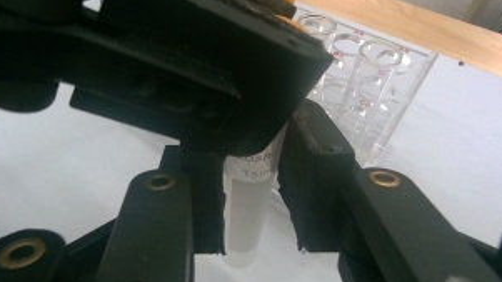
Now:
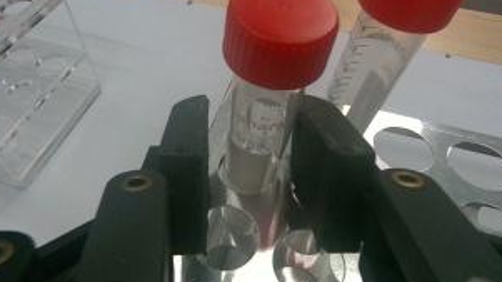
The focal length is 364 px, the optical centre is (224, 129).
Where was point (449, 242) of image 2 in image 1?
on the gripper
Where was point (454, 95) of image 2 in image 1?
out of view
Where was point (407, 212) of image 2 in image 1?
on the gripper
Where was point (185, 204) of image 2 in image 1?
on the gripper
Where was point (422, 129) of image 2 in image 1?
out of view
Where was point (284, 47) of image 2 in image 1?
moved
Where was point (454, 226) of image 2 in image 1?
on the gripper
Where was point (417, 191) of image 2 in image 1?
on the gripper
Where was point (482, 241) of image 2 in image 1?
on the gripper
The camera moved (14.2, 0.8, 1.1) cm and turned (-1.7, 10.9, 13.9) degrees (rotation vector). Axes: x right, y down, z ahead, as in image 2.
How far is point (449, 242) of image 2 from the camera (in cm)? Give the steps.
In image 1: it moves with the camera, so can't triangulate
Estimated depth ≈ 5.6 cm
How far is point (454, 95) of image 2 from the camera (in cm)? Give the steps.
In image 1: out of view, so can't triangulate
Estimated depth ≈ 23.3 cm
